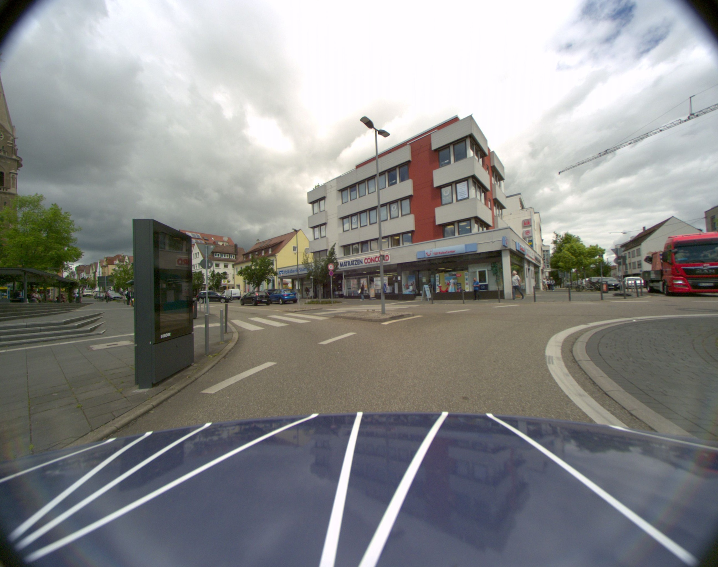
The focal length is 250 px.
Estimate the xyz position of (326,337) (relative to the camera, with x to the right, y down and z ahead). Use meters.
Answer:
(-1.07, 1.62, 8.00)

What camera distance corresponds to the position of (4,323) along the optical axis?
9341 millimetres

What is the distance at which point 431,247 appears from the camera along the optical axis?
69.2 ft

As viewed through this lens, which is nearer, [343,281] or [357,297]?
[357,297]

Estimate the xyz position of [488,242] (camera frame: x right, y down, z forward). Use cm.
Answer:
(924, -314, 1817)

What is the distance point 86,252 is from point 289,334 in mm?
66821

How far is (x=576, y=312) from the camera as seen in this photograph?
10.6m

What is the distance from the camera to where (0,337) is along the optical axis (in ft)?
24.4

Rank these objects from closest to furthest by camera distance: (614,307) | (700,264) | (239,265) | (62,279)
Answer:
(614,307) → (700,264) → (62,279) → (239,265)

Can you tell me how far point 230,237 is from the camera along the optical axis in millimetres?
75859

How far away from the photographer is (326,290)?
36.0 meters

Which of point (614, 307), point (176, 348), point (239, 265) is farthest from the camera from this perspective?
point (239, 265)

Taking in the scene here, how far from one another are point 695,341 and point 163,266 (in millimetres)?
95327

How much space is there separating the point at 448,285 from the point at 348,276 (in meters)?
11.1

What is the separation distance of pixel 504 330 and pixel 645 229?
9248 centimetres

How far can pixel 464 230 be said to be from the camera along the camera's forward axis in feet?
87.4

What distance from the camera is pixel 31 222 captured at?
130 ft

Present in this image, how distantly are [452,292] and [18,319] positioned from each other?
23.9 m

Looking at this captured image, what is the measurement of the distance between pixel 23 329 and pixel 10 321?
3283 mm

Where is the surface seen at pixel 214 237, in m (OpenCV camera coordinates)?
(-41.63, -13.95, 71.79)

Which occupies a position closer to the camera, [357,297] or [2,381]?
[2,381]

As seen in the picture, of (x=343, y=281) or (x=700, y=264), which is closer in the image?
(x=700, y=264)

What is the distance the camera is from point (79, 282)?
29915 mm
